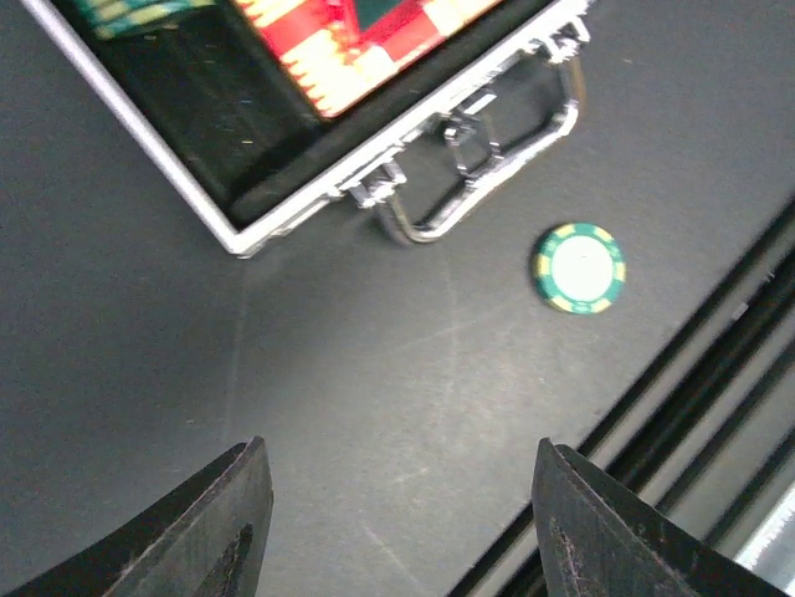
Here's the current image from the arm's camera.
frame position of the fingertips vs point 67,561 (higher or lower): Higher
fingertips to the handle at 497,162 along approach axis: 14 centimeters
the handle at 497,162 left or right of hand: Right
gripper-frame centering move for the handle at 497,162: Right: 4 centimeters and up: 4 centimeters
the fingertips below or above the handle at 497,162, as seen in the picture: Below
